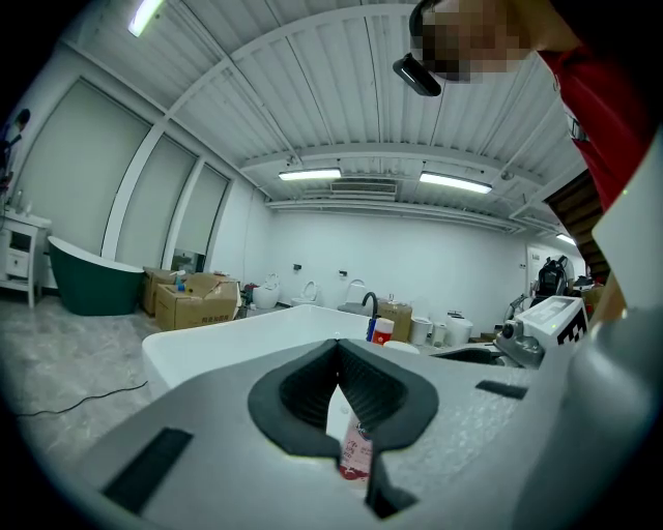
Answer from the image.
Give me the depth of the spot at (282, 160). No need to be exact.
=> roughly 8 feet
Roughly how far is the spot at (282, 160) from the spot at (402, 228) in the actual scene? No need to be exact.
=> roughly 9 feet
Assess if the spot at (345, 296) is at a larger distance from the camera than the spot at (388, 307). True or false?
=> true
